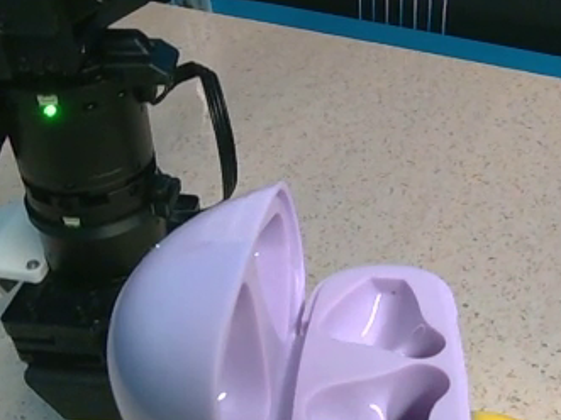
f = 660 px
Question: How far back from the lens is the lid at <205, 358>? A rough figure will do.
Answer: 59 millimetres

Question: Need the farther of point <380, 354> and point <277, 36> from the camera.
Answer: point <277, 36>

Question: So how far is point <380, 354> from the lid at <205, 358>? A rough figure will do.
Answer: 26 millimetres

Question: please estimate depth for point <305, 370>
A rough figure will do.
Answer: 76 millimetres

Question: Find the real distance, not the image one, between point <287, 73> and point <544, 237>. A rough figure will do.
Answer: 347 millimetres

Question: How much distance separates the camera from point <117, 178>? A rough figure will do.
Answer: 287 millimetres

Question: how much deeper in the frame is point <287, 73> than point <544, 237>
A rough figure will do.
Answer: 239 millimetres

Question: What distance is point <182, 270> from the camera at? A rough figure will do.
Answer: 68 millimetres

